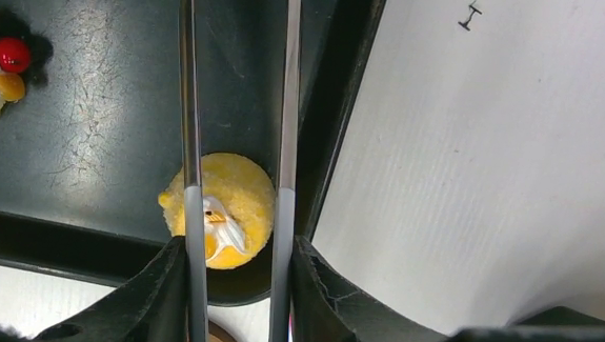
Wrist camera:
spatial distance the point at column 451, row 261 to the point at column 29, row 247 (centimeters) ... 22.0
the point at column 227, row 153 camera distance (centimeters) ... 21.9
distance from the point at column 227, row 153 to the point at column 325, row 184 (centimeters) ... 5.0
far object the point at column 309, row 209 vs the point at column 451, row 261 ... point at column 451, row 261
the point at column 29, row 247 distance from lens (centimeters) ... 20.5
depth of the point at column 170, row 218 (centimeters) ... 20.8
